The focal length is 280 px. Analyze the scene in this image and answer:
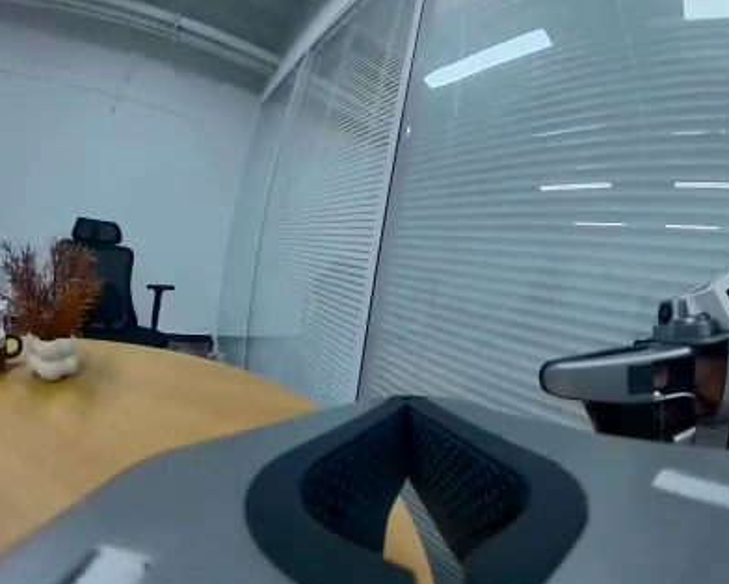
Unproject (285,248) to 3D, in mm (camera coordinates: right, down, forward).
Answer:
(-366, -197, 1279)

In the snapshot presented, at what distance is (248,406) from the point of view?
1.888ft

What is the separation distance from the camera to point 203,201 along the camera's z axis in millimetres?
2656

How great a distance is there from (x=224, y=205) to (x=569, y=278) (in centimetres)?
314.1

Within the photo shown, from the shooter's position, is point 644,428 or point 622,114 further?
point 622,114

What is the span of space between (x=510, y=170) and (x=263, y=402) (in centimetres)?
69.6

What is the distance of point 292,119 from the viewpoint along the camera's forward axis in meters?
1.50

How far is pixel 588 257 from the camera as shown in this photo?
32.7cm

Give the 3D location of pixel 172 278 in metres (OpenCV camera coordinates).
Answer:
(-1.956, -0.106, 2.639)

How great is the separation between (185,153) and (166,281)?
128.4 cm

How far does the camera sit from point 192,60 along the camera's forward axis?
2.20 metres

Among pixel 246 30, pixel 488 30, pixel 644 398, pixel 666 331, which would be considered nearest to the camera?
pixel 644 398

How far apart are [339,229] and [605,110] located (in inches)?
29.41

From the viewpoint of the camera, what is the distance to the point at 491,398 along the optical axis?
447 millimetres

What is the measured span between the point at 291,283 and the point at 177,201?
7.296 feet

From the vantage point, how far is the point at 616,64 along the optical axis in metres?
0.26

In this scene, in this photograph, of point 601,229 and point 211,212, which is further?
point 211,212

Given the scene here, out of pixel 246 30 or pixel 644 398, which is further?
pixel 246 30

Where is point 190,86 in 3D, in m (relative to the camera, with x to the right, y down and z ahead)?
(-1.878, -2.036, 2.277)

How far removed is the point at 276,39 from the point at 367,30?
245.3cm

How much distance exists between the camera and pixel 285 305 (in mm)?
1211

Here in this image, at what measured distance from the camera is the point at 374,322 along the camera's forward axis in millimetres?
699

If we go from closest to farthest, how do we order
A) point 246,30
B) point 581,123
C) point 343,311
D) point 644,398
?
point 644,398 → point 581,123 → point 343,311 → point 246,30
